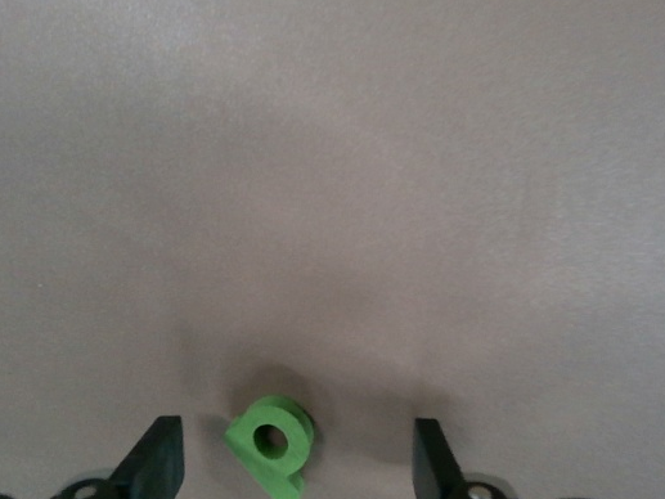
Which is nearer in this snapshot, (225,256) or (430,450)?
(430,450)

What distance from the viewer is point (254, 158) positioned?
149 mm

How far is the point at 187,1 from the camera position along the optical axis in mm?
146

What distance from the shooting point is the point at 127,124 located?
152 mm

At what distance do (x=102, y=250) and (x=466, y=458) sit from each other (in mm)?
132

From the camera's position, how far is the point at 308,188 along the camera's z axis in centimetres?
14.9

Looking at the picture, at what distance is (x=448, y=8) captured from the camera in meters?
0.139

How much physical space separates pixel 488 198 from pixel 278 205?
0.061m

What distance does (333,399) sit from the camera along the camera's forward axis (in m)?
0.155

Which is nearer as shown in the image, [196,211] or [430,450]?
[430,450]

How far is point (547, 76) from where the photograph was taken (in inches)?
5.46

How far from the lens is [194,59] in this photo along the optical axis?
0.148 meters

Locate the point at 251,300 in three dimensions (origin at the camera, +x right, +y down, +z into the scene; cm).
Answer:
(-2.5, 1.6, 15.4)

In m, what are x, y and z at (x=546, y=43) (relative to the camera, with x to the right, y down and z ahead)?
(0.058, -0.056, 0.138)

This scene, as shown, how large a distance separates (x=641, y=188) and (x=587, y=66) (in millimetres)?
37

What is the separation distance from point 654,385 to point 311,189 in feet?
0.381

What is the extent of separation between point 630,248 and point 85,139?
6.50 inches

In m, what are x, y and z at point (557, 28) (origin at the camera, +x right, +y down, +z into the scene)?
(0.061, -0.060, 0.137)

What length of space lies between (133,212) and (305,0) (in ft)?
0.267

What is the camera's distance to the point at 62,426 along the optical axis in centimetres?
16.6
